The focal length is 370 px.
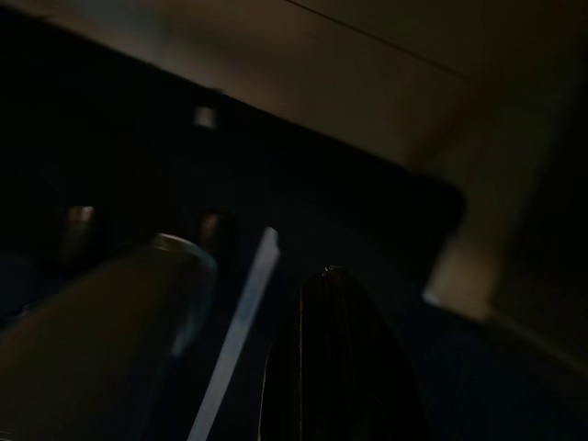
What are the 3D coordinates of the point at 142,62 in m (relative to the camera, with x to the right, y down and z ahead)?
(-0.252, -0.253, 0.613)

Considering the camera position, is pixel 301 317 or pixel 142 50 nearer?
pixel 301 317

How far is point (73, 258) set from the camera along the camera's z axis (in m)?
0.61

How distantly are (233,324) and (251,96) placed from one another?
1.272ft

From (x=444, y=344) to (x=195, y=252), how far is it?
549mm

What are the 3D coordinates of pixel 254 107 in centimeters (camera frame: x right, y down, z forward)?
(-6.8, -18.0, 61.9)

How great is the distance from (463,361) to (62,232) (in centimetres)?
71.8

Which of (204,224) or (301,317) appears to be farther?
(204,224)

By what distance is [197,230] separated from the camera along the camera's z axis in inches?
24.56

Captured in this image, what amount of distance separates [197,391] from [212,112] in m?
0.48

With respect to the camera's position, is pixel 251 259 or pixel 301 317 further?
pixel 251 259

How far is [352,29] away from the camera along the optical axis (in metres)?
0.62

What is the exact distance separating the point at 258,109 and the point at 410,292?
402mm

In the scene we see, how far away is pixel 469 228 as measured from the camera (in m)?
0.63

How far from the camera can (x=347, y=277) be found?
0.300 feet

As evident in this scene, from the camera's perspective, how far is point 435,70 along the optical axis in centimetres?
62.0

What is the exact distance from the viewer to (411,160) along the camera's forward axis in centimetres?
62.0

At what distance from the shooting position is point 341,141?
62.1cm

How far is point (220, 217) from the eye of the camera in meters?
0.62

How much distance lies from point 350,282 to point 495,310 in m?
0.65

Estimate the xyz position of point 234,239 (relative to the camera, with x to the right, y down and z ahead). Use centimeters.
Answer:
(-10.1, 4.0, 62.6)
